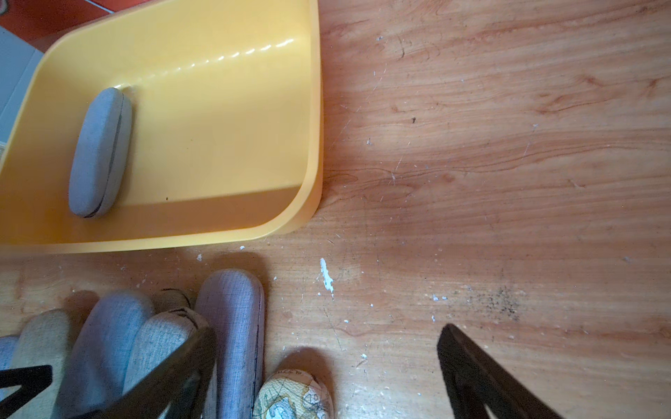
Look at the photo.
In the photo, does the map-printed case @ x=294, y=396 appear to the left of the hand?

Yes

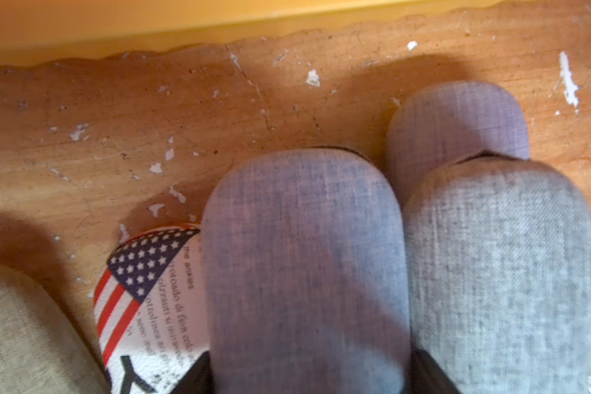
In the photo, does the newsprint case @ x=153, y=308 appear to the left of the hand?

Yes

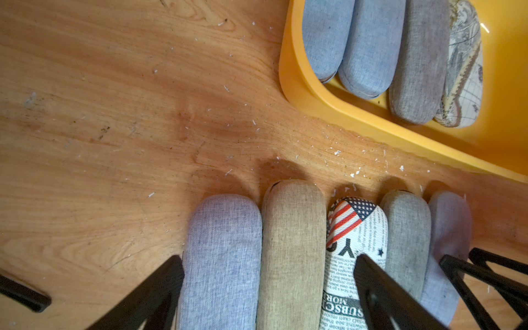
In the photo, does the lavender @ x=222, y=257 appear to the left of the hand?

Yes

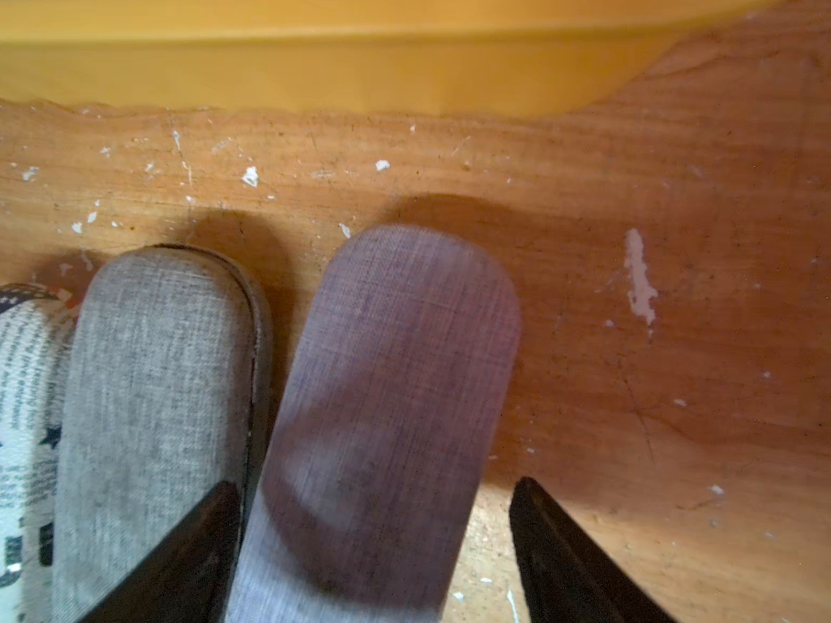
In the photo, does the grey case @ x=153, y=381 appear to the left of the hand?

Yes

